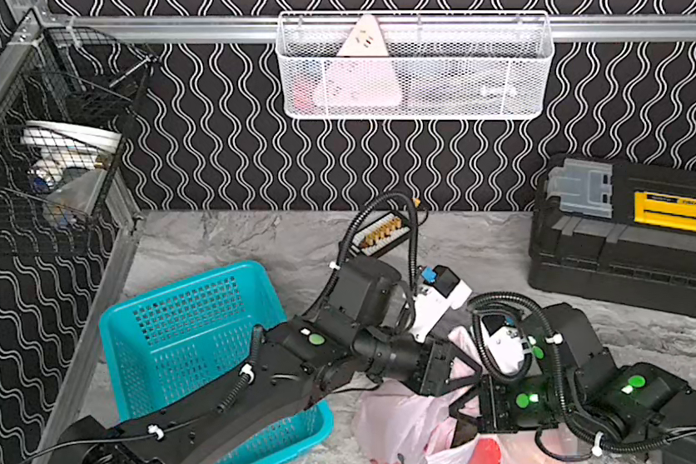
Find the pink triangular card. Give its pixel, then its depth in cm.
(343, 82), 88.9 cm
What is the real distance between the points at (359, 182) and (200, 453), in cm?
80.2
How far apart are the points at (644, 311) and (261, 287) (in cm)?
66.2
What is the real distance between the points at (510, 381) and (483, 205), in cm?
62.6
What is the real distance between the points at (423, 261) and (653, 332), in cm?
42.2
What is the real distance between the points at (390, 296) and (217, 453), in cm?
24.4
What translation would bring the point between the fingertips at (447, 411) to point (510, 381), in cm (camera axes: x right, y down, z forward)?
6.3, -5.2, -9.1
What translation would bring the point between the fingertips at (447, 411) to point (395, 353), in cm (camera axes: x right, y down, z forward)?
-6.7, -8.5, -9.7
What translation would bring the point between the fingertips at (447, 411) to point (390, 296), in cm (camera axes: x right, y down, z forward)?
-7.3, -14.9, -12.3
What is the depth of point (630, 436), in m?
0.578
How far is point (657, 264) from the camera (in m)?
0.980
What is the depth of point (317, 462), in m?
0.911
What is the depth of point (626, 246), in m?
0.973
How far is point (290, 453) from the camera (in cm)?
81.5
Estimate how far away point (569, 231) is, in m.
0.985
